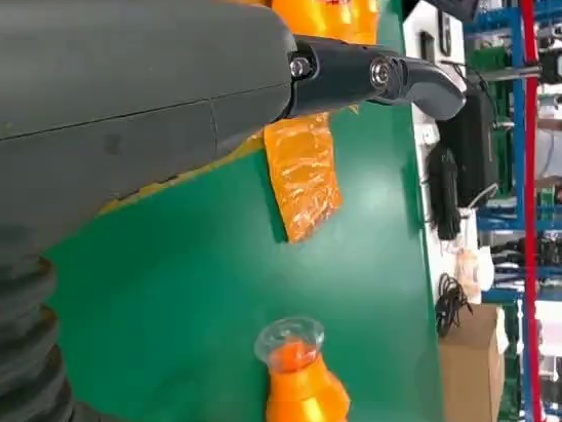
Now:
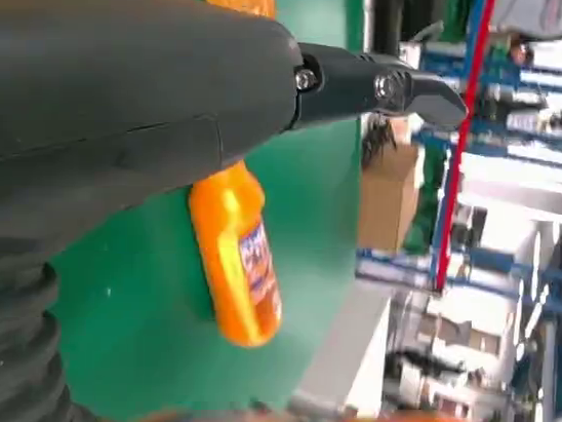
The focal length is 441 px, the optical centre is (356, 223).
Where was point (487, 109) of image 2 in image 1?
[548, 252]
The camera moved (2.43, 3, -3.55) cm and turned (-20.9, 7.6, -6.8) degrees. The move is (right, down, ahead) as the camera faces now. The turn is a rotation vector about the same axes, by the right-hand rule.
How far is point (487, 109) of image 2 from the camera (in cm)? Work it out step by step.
Match in image 1: (548, 252)
Lens distortion: small
Without the rotation = (548, 252) rotated by (20.9, -7.6, 6.8) degrees = (492, 109)
Shift in x = 492 - 487 = 5 px, too small to triangulate
Depth ≈ 340.3 cm
